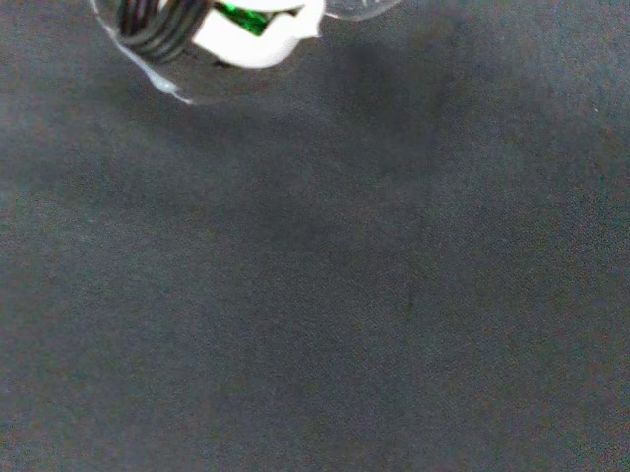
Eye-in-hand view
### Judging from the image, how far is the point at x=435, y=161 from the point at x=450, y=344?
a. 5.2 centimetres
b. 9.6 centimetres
a

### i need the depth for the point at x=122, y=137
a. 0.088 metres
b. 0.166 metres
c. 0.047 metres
b

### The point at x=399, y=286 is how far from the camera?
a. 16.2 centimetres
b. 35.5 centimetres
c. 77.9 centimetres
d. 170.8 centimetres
a

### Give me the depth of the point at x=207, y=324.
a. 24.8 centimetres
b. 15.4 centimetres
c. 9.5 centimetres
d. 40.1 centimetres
b

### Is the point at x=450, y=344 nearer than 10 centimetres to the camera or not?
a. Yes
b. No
b

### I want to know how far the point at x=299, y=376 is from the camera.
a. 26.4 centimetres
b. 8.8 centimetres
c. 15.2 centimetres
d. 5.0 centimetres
c

